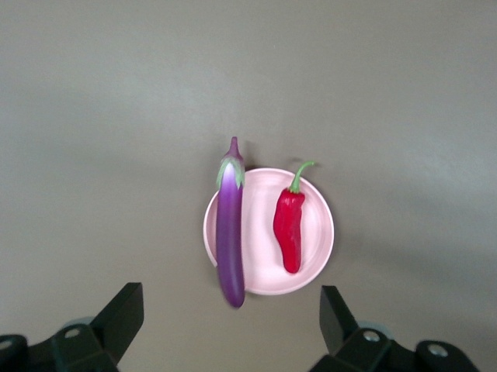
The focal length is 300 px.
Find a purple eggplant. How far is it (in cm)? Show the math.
Position in the image: (230, 177)
Endpoints: (230, 146), (230, 304)
Size in the image = 304 - 146 = 158 px
True size: about 23.3 cm
Depth = focal length * true size / size in the image = 300 * 23.3 / 158 = 44.2 cm
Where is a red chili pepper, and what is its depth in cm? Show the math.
Position in the image: (285, 224)
Endpoints: (284, 265), (296, 173)
Size in the image = sqrt((296 - 284)^2 + (265 - 173)^2) = 93 px
True size: about 14.5 cm
Depth = focal length * true size / size in the image = 300 * 14.5 / 93 = 46.8 cm
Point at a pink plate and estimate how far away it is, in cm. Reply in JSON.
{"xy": [266, 275], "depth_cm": 48.5}
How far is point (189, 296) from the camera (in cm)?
52.0
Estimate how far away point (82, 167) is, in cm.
51.1
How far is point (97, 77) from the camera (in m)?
0.482
